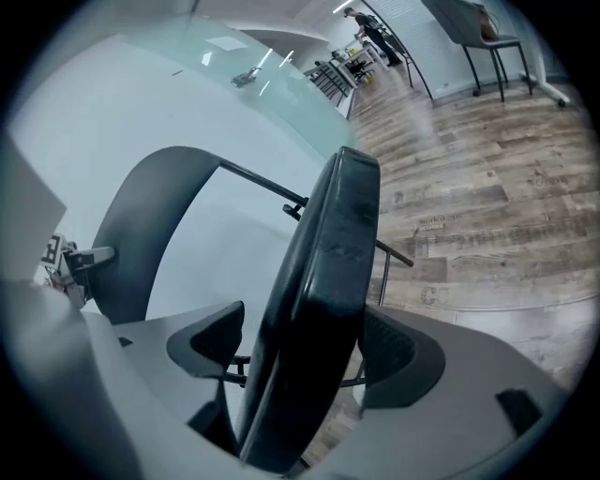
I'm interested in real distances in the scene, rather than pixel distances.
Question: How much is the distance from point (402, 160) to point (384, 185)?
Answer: I get 22.8 centimetres.

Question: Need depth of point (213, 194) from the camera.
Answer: Somewhere near 53.9 centimetres.

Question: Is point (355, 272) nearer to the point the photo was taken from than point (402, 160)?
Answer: yes

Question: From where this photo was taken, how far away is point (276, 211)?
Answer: Close to 72.9 centimetres.

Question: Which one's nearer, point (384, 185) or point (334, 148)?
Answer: Closer: point (384, 185)

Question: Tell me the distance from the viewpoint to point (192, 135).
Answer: Approximately 47.4 centimetres.

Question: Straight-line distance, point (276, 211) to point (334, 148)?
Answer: That's roughly 70.2 centimetres.

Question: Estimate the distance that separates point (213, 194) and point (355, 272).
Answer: Straight line: 64.0 centimetres.

